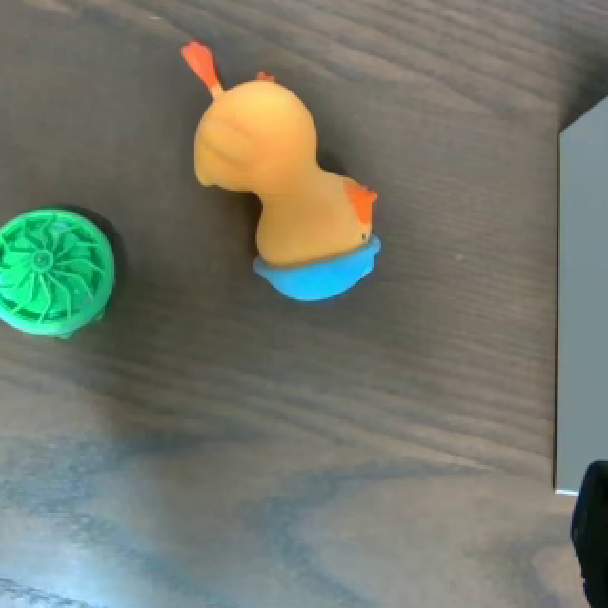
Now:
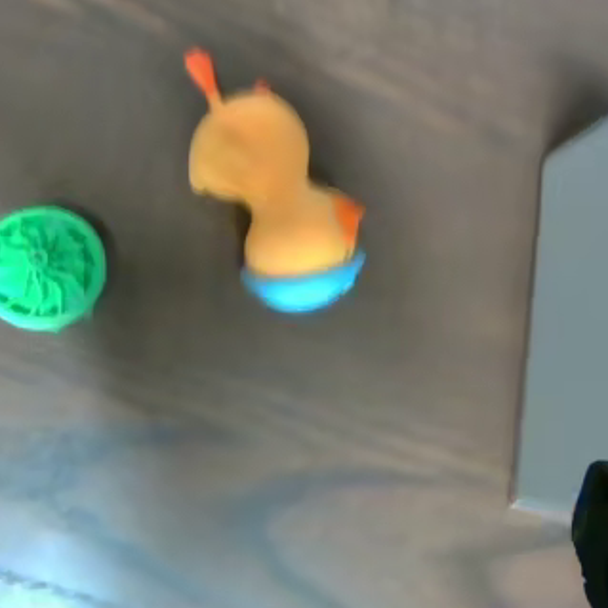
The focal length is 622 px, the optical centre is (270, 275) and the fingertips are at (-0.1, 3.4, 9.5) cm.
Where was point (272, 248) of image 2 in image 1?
[285, 235]
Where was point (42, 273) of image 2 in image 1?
[49, 275]
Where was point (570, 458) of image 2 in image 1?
out of view
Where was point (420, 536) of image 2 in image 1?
[457, 531]
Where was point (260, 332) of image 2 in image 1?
[276, 324]
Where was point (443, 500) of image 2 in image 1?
[480, 492]
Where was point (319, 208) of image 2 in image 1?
[330, 192]
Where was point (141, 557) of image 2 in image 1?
[165, 567]
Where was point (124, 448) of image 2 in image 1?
[142, 454]
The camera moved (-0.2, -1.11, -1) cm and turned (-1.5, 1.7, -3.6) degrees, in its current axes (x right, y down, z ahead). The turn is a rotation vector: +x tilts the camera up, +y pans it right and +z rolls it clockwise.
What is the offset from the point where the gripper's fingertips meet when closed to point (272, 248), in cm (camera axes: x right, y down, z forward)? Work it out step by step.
Same point in image 1: (285, 235)
Lens distortion: small
Corrected for the turn = (285, 235) rotated by (1.5, -1.7, 3.6) degrees = (270, 219)
Disparity in y = 219 - 248 = -29 px
Pixels from centre = 219 - 275 = -56 px
Depth = (focal length × move down - pixels from centre × move ahead) / disparity = (622 × (-1.11) - (-56) × (-1)) / (-29) = (-690.42 - 56) / (-29) = -746.42 / (-29) = 25.7 cm
Right of the camera = (x - centre x) × depth / focal length = (272 - 270) × 25.7 / 622 = 0.1 cm
Down from the camera = (y - centre y) × depth / focal length = (248 - 275) × 25.7 / 622 = -1.1 cm
From the fingertips = (right, down, depth) - fingertips = (0.1, -1.1, 25.7) - (-0.1, 3.4, 9.5) = (0.2, -4.5, 16.2) cm
Between the fingers? no
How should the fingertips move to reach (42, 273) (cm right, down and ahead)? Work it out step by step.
Same point in image 1: (49, 275)
Lens distortion: small
Corrected for the turn = (49, 275) rotated by (1.5, -1.7, 3.6) degrees = (29, 244)
Disparity in y = 244 - 273 = -29 px
Pixels from centre = 244 - 275 = -31 px
Depth = (focal length × move down - pixels from centre × move ahead) / disparity = (622 × (-1.11) - (-31) × (-1)) / (-29) = (-690.42 - 31) / (-29) = -721.42 / (-29) = 24.9 cm
Right of the camera = (x - centre x) × depth / focal length = (42 - 270) × 24.9 / 622 = -9.1 cm
Down from the camera = (y - centre y) × depth / focal length = (273 - 275) × 24.9 / 622 = -0.1 cm
From the fingertips = (right, down, depth) - fingertips = (-9.1, -0.1, 24.9) - (-0.1, 3.4, 9.5) = (-9.0, -3.5, 15.4) cm
Between the fingers? no
